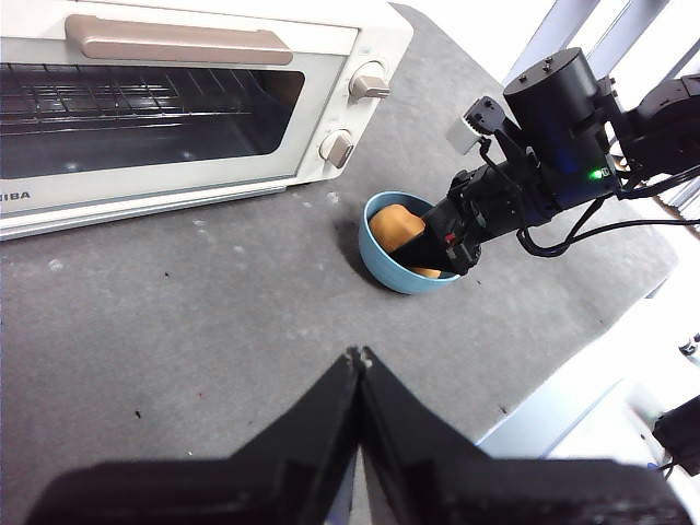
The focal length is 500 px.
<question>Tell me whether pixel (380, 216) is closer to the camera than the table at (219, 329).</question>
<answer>No.</answer>
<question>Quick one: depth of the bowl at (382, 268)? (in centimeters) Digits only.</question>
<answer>47.9</answer>
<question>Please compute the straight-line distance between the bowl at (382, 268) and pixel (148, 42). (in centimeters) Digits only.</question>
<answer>27.8</answer>
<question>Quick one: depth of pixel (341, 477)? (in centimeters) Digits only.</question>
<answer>9.7</answer>
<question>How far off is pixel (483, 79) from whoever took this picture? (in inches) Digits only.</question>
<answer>39.9</answer>
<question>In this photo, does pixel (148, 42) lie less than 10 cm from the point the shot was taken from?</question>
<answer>No.</answer>
